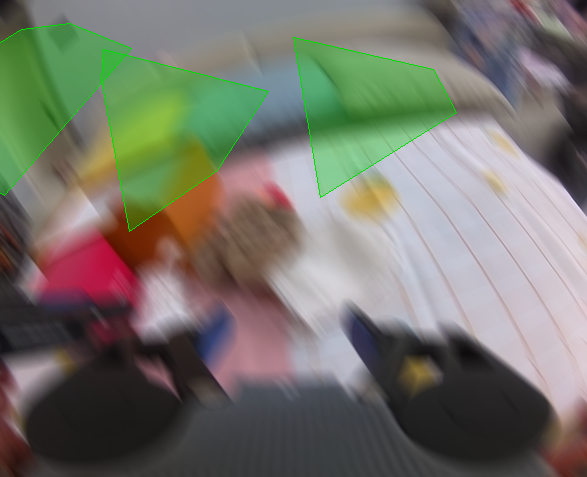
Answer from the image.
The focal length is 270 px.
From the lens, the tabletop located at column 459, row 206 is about 0.31m away.
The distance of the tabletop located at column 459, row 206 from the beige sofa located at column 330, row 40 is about 1.05m.
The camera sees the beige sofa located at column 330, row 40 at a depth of 0.94m.
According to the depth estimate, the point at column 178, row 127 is 0.60m from the camera.
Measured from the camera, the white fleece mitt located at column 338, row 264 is 0.29m away.
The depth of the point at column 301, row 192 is 0.42m.
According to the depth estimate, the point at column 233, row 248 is 0.28m from the camera.
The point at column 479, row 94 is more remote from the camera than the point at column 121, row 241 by 0.17m.
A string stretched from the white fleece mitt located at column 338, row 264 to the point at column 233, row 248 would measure 0.11m.
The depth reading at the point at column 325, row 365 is 0.23m.
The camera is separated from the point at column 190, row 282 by 0.34m.
